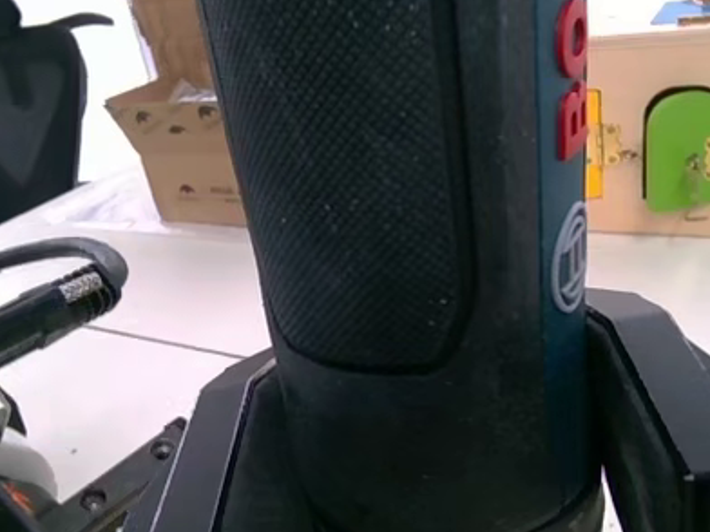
The surface at column 620, row 471 has a depth from the camera of 7.3 centimeters.
Measured from the camera, the surface at column 352, row 277 is 6.6 centimeters away.
Along the camera's viewing axis, the surface at column 526, row 502 is 7.4 centimeters out.
Out of the surface at column 658, row 109 and the surface at column 252, row 444, the one further from the camera is the surface at column 658, row 109.
The surface at column 692, row 437 appears at a camera distance of 6.0 centimeters.
The vector from the surface at column 643, row 51 to the surface at column 620, row 471 has a length of 39.2 centimeters.
